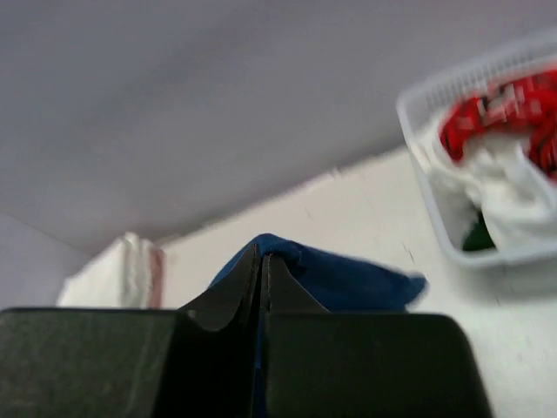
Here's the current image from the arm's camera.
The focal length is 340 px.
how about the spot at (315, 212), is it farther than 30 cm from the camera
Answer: yes
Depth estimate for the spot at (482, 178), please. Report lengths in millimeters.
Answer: 422 mm
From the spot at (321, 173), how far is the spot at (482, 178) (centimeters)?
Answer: 37.6 cm
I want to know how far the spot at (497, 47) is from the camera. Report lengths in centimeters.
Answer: 53.9 cm
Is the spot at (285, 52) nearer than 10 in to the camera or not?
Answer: no
